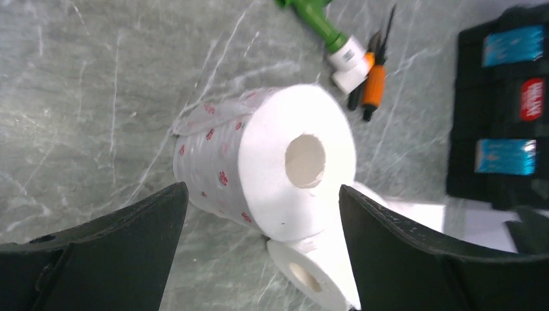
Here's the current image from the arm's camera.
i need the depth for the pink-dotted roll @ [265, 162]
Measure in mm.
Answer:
171 mm
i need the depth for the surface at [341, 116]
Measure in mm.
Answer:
214 mm
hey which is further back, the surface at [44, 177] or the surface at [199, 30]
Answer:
the surface at [199, 30]
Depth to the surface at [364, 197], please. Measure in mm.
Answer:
119 mm
